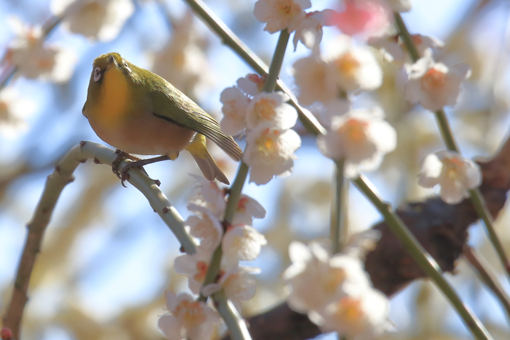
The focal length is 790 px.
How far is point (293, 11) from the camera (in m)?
0.282
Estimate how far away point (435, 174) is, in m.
0.310
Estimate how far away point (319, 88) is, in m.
0.275
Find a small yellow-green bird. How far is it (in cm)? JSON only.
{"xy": [151, 117], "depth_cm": 40.0}
